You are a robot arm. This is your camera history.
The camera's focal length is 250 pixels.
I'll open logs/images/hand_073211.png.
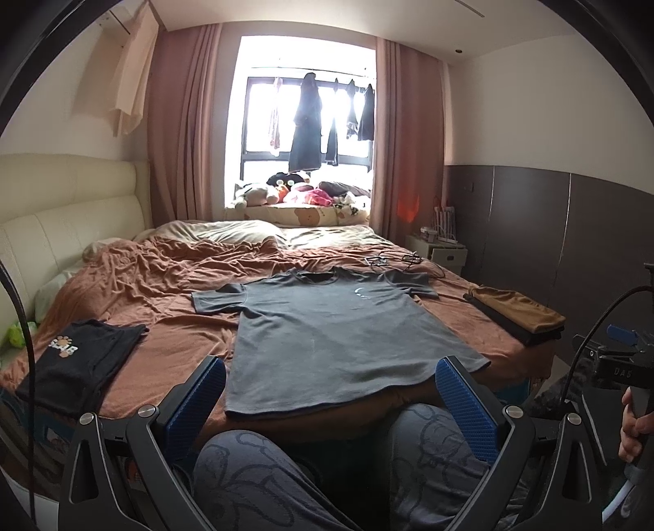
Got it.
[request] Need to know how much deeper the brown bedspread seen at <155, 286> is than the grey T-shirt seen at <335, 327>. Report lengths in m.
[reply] Relative to the camera, the brown bedspread seen at <155, 286> is deeper than the grey T-shirt seen at <335, 327> by 0.16 m.
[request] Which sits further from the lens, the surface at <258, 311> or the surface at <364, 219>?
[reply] Checking the surface at <364, 219> against the surface at <258, 311>, the farther from the camera turns out to be the surface at <364, 219>.
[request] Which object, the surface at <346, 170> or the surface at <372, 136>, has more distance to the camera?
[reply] Measured from the camera, the farther of the surface at <346, 170> and the surface at <372, 136> is the surface at <346, 170>.
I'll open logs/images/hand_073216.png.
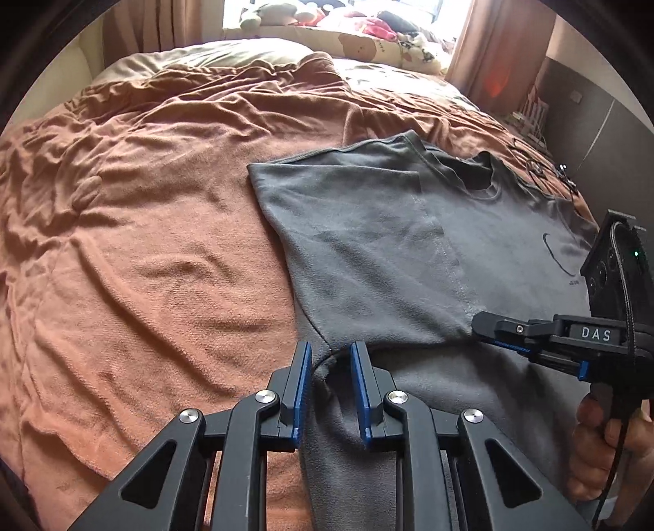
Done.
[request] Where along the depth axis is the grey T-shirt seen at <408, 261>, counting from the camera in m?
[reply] Judging by eye, the grey T-shirt seen at <408, 261> is 0.20 m from the camera.
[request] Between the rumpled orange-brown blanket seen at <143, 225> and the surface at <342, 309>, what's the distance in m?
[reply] The actual distance between the rumpled orange-brown blanket seen at <143, 225> and the surface at <342, 309> is close to 0.21 m.
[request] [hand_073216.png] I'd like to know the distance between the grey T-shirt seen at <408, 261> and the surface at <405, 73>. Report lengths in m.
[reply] A string stretched from the grey T-shirt seen at <408, 261> to the surface at <405, 73> would measure 1.17 m.
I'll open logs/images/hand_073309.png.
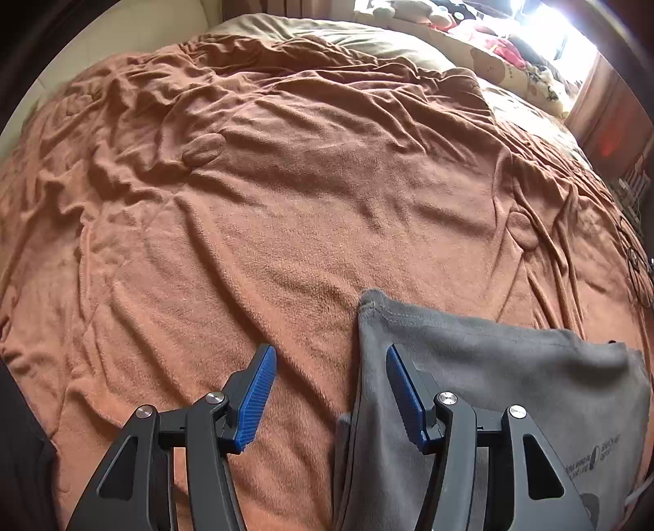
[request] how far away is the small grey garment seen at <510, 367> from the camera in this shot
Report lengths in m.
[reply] In camera coordinates, the small grey garment seen at <510, 367> has a depth of 0.14 m.
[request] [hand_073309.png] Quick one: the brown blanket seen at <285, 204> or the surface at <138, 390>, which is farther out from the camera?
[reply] Of the surface at <138, 390> and the brown blanket seen at <285, 204>, the one with the larger depth is the brown blanket seen at <285, 204>.
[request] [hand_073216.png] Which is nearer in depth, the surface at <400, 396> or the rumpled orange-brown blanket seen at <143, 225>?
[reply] Between the rumpled orange-brown blanket seen at <143, 225> and the surface at <400, 396>, the nearer to the camera turns out to be the surface at <400, 396>.
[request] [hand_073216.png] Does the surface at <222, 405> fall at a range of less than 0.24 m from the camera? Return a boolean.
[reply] true
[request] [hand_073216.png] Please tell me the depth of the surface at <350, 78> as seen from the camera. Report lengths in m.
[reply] Along the camera's viewing axis, the surface at <350, 78> is 0.55 m out.
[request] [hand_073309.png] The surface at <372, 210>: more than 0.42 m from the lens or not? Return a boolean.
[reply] false
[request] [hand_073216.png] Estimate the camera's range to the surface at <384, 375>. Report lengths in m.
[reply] The camera sees the surface at <384, 375> at a depth of 0.09 m.
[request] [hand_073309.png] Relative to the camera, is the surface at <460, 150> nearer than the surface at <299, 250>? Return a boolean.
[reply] false
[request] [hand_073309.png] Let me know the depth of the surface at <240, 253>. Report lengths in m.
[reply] The surface at <240, 253> sits 0.18 m from the camera.
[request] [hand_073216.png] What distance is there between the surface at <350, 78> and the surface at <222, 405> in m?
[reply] The estimated distance from the surface at <222, 405> to the surface at <350, 78> is 0.80 m.
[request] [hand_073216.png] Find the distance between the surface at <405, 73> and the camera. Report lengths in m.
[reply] Measured from the camera, the surface at <405, 73> is 0.82 m away.
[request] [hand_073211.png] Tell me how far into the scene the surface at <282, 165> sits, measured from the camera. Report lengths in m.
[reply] Judging by eye, the surface at <282, 165> is 2.58 m from the camera.
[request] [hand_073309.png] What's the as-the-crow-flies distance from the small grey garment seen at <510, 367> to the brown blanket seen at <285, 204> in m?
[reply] The small grey garment seen at <510, 367> and the brown blanket seen at <285, 204> are 0.23 m apart.
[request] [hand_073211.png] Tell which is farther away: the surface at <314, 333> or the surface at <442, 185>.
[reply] Between the surface at <314, 333> and the surface at <442, 185>, the more distant from the lens is the surface at <442, 185>.
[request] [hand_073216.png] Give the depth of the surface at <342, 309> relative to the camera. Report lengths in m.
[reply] The surface at <342, 309> sits 0.16 m from the camera.
